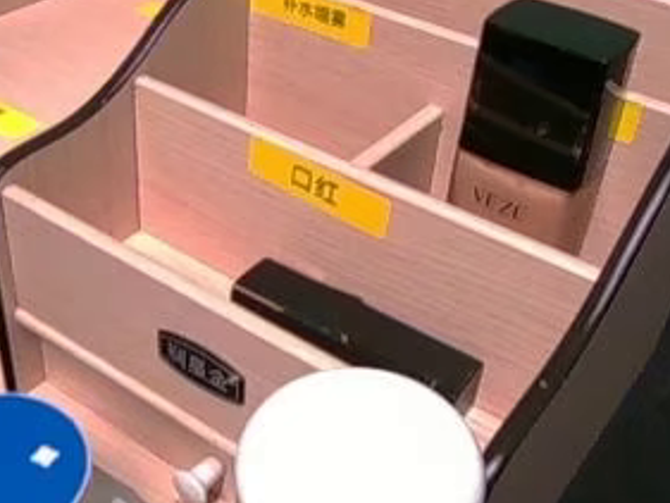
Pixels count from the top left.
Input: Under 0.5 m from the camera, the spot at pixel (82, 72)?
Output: Yes.
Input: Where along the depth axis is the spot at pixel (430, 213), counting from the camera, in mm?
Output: About 254 mm.
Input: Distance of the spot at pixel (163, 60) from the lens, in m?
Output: About 0.308 m.
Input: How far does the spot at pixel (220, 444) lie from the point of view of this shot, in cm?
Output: About 26.1 cm.
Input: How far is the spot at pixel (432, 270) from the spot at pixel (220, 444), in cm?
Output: About 7.7 cm.
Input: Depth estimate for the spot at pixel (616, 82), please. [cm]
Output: About 25.4 cm.
